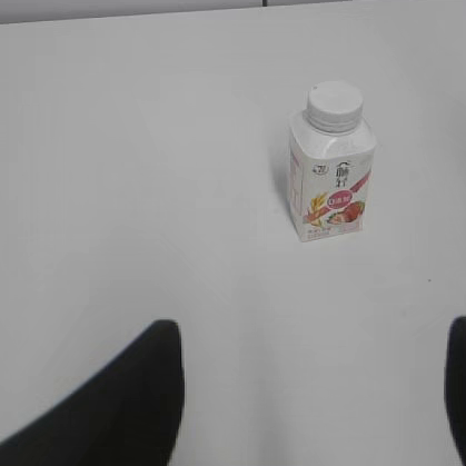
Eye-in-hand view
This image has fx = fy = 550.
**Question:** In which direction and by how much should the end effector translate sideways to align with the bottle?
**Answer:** Right: 0.6 in.

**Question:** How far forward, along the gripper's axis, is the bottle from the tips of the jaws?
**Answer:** 9.6 in.

